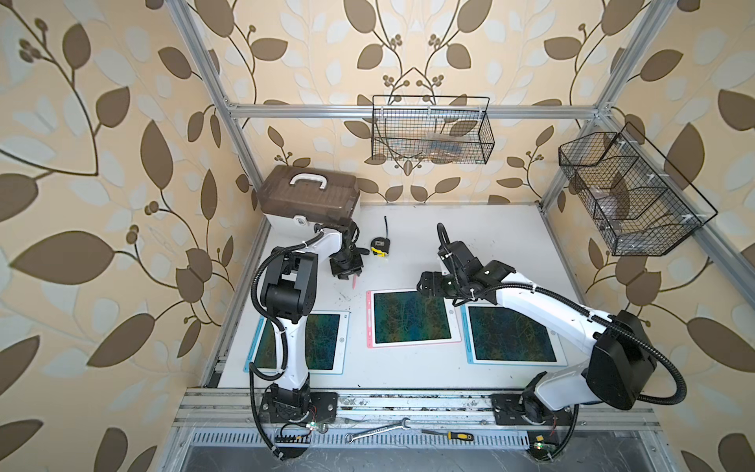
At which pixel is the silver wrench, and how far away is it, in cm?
(402, 424), 73.1 cm
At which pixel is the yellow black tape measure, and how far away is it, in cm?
(380, 247), 107.1 cm
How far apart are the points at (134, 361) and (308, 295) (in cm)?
42.6
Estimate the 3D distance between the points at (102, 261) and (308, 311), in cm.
41.1
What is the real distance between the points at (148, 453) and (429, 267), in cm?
88.2
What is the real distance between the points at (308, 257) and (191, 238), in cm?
45.5
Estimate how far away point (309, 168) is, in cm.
112.4
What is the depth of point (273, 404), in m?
0.692
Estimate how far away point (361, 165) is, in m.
1.117
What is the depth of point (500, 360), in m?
0.843
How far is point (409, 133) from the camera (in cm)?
97.6
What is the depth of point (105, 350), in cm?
55.7
